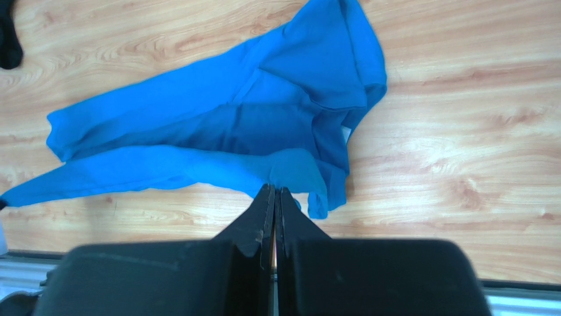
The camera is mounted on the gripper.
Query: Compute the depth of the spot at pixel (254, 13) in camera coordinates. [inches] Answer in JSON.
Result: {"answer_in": 15.7}
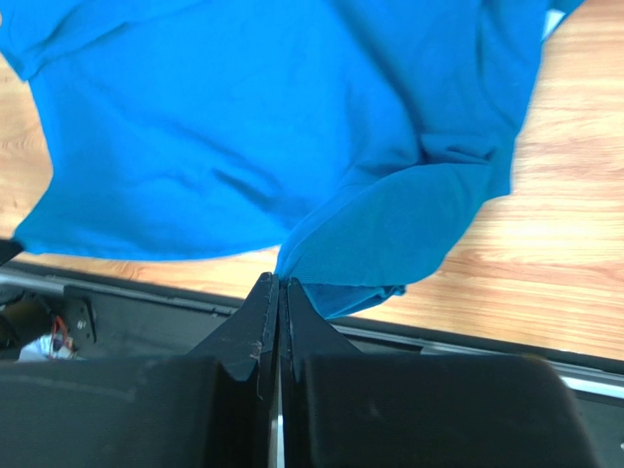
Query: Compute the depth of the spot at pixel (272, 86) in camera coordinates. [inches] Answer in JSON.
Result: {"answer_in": 14.6}
